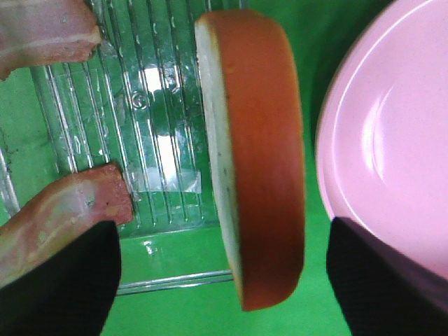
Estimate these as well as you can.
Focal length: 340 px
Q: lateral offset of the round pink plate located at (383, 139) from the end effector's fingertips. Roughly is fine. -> Right: 0.10 metres.
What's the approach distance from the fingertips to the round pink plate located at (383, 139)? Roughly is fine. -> 0.11 metres.
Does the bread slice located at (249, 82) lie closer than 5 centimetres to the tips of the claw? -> No.
